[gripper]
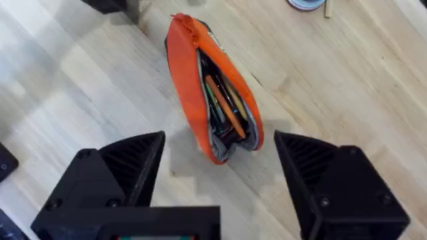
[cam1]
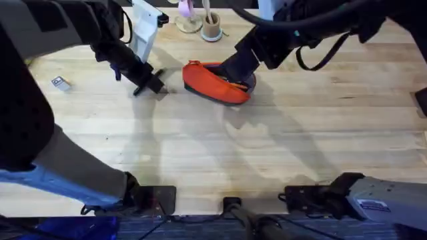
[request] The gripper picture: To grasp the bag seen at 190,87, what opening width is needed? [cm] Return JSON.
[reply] {"estimate_cm": 9.6}
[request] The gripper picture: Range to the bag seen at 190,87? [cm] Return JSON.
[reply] {"estimate_cm": 33.5}
